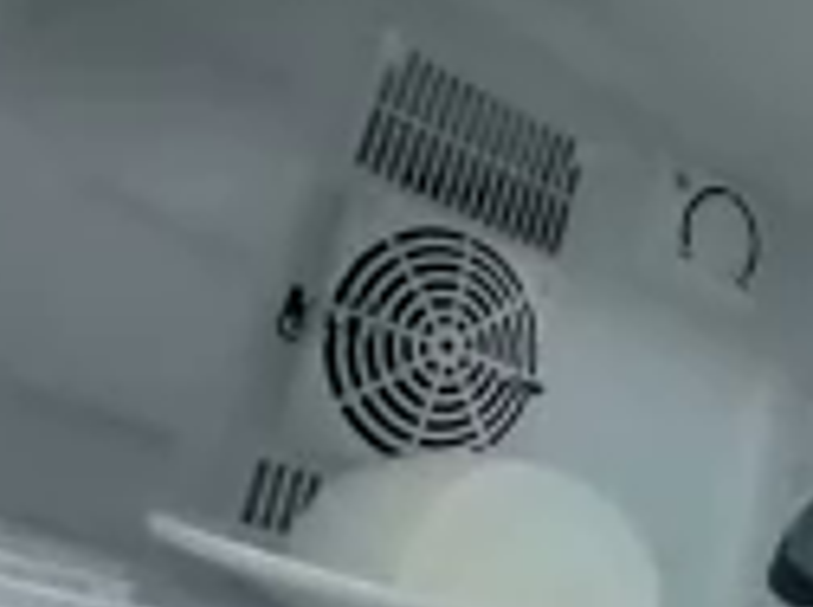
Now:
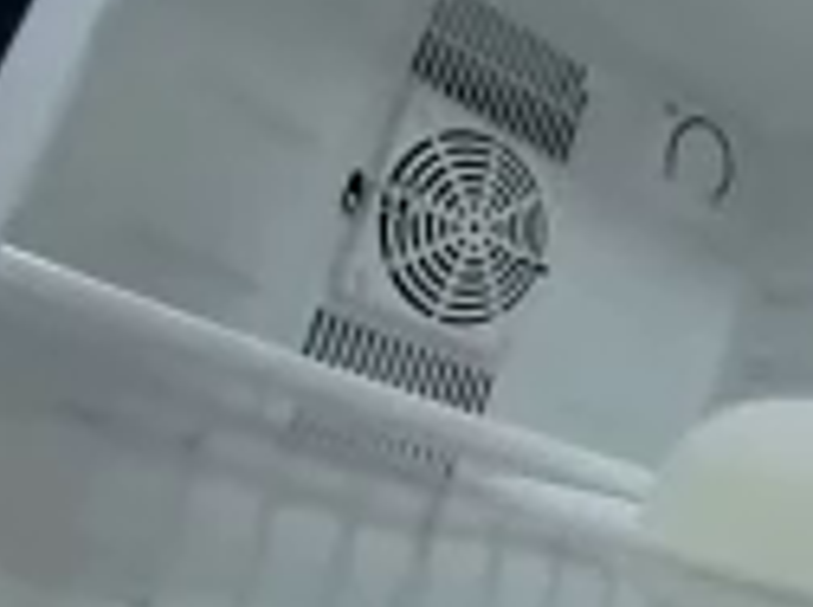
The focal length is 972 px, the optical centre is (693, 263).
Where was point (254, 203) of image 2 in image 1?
[164, 339]
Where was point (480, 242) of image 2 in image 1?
[455, 363]
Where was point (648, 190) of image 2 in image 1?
[659, 279]
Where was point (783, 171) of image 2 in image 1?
out of view
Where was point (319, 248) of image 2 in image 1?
[252, 386]
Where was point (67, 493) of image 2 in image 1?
out of view
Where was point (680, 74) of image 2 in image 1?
[692, 136]
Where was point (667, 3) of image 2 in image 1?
[665, 52]
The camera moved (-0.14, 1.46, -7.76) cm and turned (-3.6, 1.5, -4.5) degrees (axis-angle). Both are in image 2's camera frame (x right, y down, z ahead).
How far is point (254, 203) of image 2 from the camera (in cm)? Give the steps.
Same point in image 1: (164, 339)
Lens distortion: too large to triangulate
Depth ≈ 34.0 cm
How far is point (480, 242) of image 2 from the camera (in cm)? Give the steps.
Same point in image 1: (455, 363)
Lens distortion: small
Corrected for the turn = (455, 363) rotated by (3.6, -1.5, 4.5) degrees = (424, 282)
Parallax in x = 424 − 480 = -56 px
Pixels from centre = 424 − 693 = -269 px
Depth = (focal length × move right − pixels from centre × move ahead) / parallax = (972 × (-0.14) − (-269) × (-7.76)) / (-56) = (-136.08 − 2087.44) / (-56) = -2223.52 / (-56) = 39.7 cm
